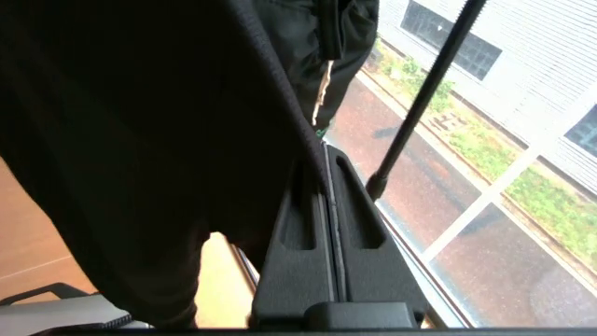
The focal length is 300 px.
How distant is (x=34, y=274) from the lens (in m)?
1.02

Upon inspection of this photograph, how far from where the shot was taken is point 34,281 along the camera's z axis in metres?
1.01

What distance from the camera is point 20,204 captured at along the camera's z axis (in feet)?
3.87

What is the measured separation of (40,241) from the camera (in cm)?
110.0
